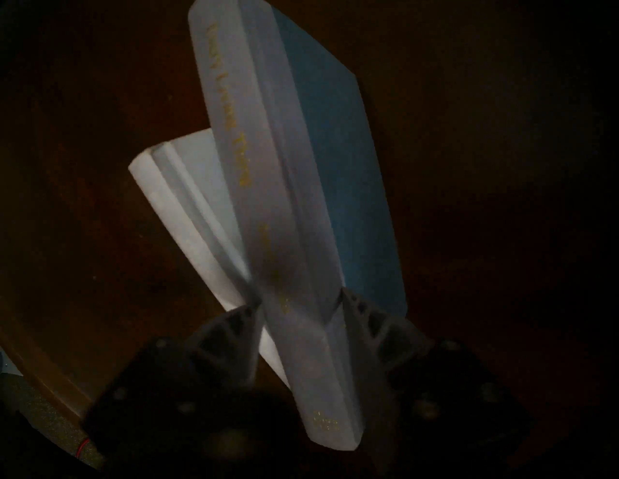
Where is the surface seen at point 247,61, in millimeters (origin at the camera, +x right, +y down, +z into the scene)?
(-21, -64, 78)

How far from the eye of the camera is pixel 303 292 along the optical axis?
0.10 meters

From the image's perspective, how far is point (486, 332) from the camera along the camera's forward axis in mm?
202

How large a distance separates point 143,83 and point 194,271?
102 millimetres

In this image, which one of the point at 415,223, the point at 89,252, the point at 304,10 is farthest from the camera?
the point at 415,223

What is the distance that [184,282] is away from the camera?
0.11 m

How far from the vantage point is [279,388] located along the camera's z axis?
0.493ft

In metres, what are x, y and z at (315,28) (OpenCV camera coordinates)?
(0.010, -0.207, 0.204)

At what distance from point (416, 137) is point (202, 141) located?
203mm

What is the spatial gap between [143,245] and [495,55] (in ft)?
0.94

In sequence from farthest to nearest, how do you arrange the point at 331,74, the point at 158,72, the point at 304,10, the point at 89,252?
the point at 304,10, the point at 331,74, the point at 158,72, the point at 89,252

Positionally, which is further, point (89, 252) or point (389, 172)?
point (389, 172)

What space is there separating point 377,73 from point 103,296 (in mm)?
265

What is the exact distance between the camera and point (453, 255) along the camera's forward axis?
0.27 m

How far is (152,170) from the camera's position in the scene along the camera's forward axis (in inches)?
3.68

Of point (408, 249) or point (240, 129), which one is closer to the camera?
point (240, 129)

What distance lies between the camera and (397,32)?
17.8cm

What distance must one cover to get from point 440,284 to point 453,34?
0.26 metres

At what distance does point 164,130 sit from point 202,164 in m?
0.03

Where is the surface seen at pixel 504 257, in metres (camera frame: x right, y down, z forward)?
(0.224, 0.022, 0.237)

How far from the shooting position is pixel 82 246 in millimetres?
80

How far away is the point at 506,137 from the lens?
18.2 centimetres

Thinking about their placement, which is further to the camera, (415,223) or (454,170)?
(415,223)
